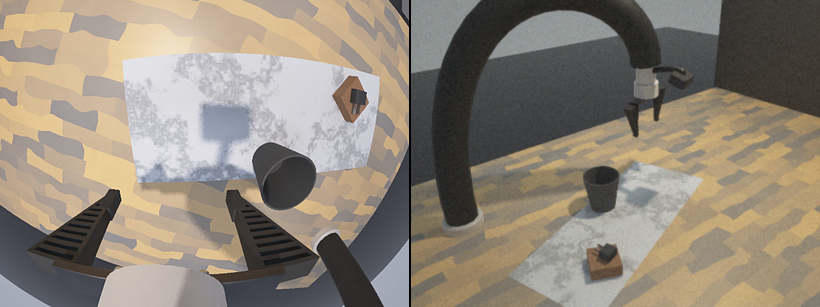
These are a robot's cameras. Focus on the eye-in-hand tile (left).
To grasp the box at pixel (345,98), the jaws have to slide right.
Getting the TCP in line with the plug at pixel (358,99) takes thirty centimetres to the right and nine centimetres up.
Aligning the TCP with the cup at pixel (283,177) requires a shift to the right.
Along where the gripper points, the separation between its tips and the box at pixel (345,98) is twelve centimetres.
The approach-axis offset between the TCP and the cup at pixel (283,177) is twelve centimetres.
